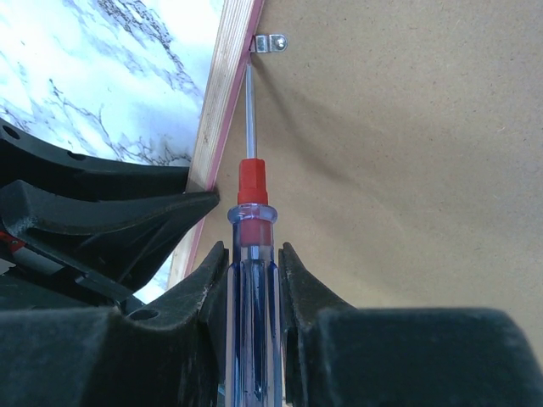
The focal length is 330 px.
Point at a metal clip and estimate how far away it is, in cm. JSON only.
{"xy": [274, 42], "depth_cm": 16.2}
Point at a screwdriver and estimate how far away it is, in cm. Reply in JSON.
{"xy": [253, 383], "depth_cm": 10.5}
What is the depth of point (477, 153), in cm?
14.6
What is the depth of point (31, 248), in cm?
13.6
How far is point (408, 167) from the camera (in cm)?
16.3
